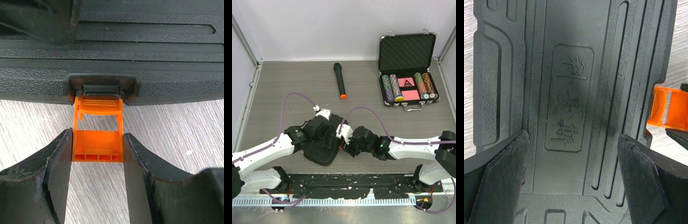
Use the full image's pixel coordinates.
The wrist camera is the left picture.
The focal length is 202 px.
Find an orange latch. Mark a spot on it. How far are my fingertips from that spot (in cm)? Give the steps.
Where the fingertips would meet: at (97, 135), depth ~ 14.9 cm
Orange latch: at (97, 108), depth ~ 14.1 cm
Ahead = object depth - fingertip depth = 14.1 - 14.9 = -0.8 cm
Right of the fingertips ~ 0.0 cm
Down from the fingertips ~ -2.0 cm
Straight-line distance = sqrt(ahead**2 + right**2 + down**2) = sqrt((-0.8)**2 + 0.0**2 + (-2.0)**2) = 2.2 cm
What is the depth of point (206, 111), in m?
0.197
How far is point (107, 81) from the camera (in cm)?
12.8
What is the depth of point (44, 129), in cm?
18.8
